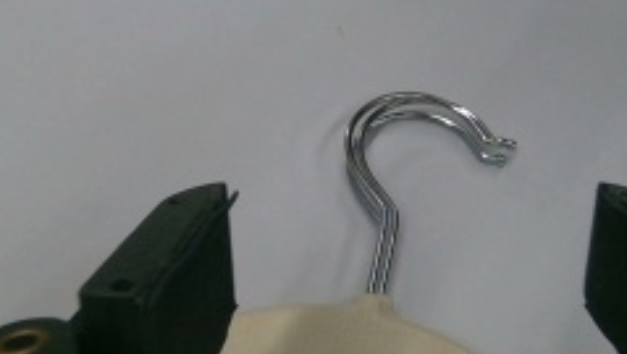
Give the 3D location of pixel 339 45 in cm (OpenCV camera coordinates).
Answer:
(1.1, -5.1, 22.3)

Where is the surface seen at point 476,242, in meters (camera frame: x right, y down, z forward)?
(0.051, 0.021, 0.175)

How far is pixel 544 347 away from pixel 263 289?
0.269 ft

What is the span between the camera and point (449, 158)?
193mm

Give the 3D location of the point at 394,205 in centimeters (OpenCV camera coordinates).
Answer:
(2.6, 0.9, 18.2)

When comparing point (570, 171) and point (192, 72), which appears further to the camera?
point (192, 72)

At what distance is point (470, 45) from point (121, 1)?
14.2 centimetres

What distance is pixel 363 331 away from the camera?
0.515 ft

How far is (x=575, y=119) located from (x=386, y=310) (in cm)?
10.4

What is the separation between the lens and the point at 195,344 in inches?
3.22

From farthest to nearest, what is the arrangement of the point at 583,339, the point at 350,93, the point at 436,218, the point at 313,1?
the point at 313,1, the point at 350,93, the point at 436,218, the point at 583,339

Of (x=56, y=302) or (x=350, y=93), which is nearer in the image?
(x=56, y=302)

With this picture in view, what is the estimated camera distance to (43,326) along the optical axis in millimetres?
70

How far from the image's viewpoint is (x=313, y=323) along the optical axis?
0.521 ft

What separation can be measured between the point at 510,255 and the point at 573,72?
87 millimetres

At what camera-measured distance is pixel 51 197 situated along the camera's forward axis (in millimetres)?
186

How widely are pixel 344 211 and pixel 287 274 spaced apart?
0.092 feet

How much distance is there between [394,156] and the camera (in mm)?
194

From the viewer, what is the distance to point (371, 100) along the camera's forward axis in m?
0.208

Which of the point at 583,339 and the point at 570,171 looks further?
the point at 570,171

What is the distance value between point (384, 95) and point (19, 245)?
0.423ft

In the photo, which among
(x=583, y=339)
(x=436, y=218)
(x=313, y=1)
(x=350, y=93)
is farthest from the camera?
(x=313, y=1)

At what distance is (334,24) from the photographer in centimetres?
23.0
